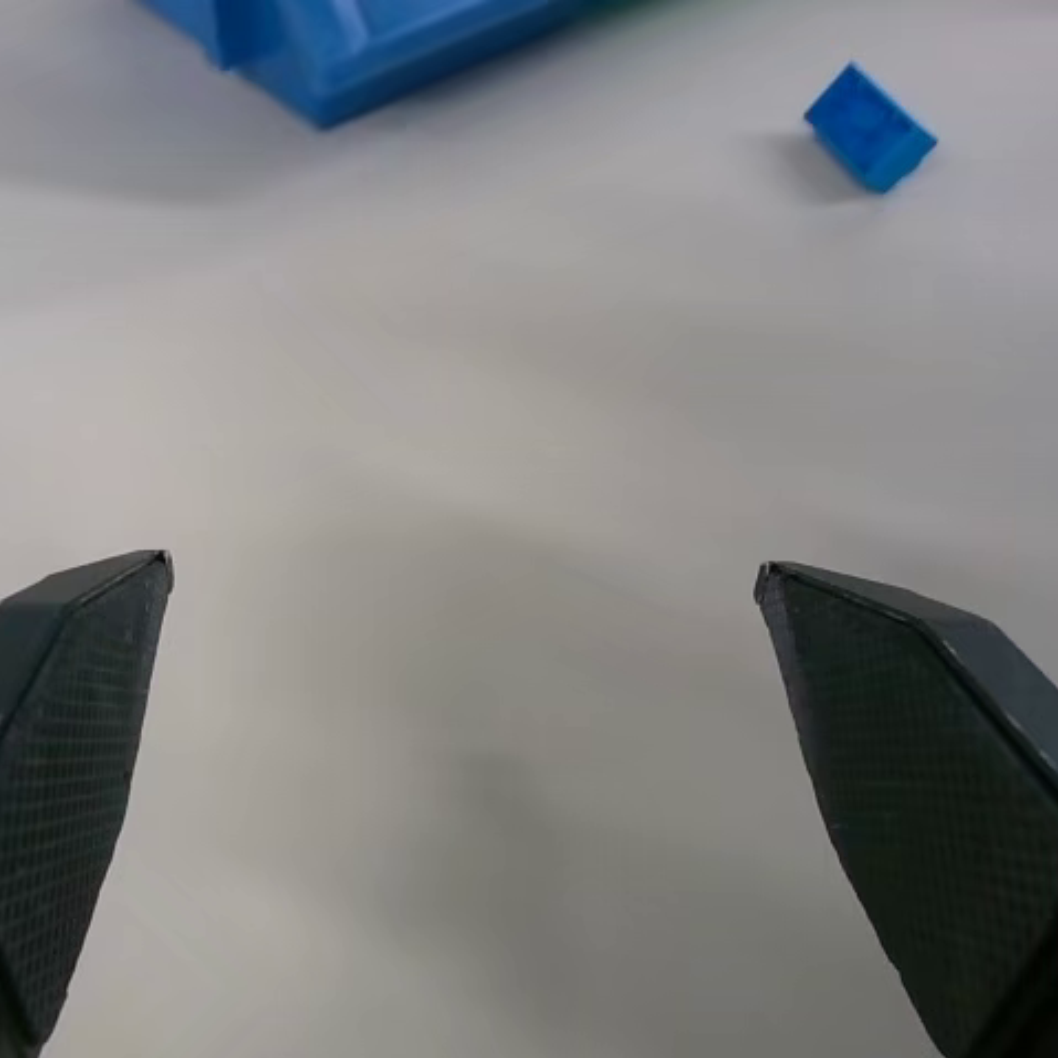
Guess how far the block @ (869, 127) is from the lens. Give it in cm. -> 20.9 centimetres
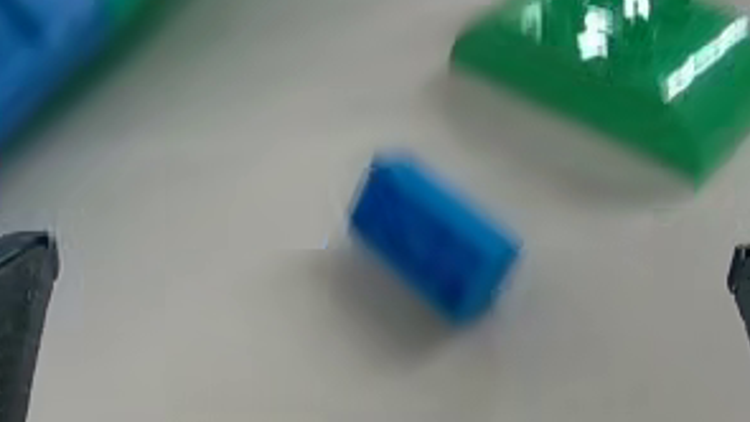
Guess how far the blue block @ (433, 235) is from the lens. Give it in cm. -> 17.4 centimetres
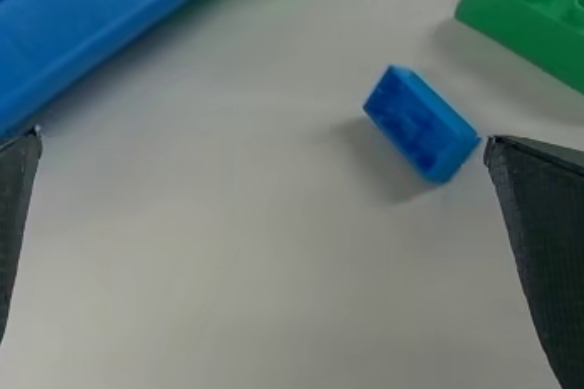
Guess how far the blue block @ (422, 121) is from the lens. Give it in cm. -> 16.9 centimetres
